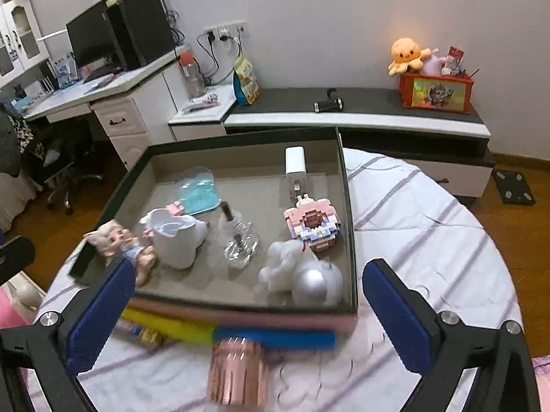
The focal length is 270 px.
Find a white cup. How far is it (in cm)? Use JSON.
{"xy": [175, 239], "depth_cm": 25.7}
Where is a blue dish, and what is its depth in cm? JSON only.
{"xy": [199, 190], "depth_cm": 34.4}
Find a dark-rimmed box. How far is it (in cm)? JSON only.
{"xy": [244, 137], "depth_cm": 36.6}
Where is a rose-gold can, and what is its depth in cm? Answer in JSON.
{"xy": [237, 374], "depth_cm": 16.3}
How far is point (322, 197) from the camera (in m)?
0.319
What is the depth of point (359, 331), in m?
0.194
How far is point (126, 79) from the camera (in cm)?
107.3
